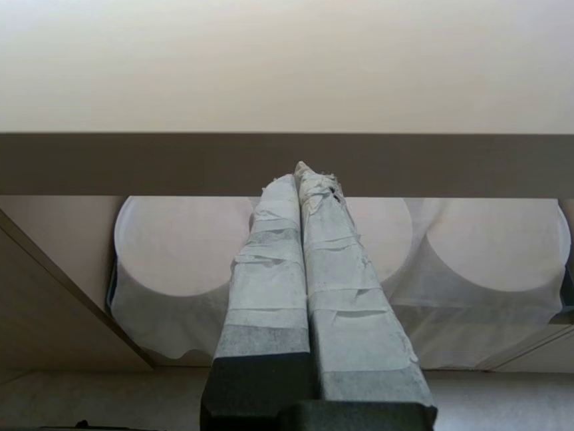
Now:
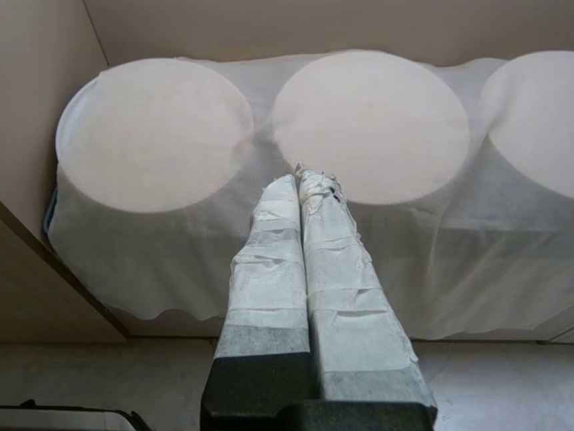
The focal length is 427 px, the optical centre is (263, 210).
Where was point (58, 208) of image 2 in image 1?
[118, 290]
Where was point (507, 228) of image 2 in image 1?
[436, 305]
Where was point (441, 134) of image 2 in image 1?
[392, 236]
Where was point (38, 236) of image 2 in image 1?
[102, 308]
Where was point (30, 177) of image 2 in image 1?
[100, 270]
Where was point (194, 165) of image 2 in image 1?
[214, 257]
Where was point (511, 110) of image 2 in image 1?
[444, 215]
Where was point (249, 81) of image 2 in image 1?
hidden
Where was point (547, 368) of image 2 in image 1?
[490, 392]
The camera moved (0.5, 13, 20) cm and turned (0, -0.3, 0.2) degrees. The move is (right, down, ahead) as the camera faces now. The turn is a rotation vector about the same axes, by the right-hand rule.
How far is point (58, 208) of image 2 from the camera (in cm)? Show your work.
In image 1: (118, 290)
Lens distortion: small
Corrected for the turn = (118, 290) rotated by (0, 0.3, -0.2) degrees = (121, 290)
Parallax in y = 290 - 208 = 82 px
Pixels from centre = 290 - 210 = 80 px
Depth = (focal length · move down - pixels from centre · move ahead) / parallax = (427 · 13 - 80 · 20) / 82 = (5551 - 1600) / 82 = 3951 / 82 = 48.2 cm
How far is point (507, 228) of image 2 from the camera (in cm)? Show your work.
In image 1: (436, 305)
Lens distortion: small
Corrected for the turn = (436, 305) rotated by (0, 0.3, -0.2) degrees = (439, 305)
Parallax in y = 305 - 228 = 77 px
Pixels from centre = 305 - 210 = 95 px
Depth = (focal length · move down - pixels from centre · move ahead) / parallax = (427 · 13 - 95 · 20) / 77 = (5551 - 1900) / 77 = 3651 / 77 = 47.4 cm
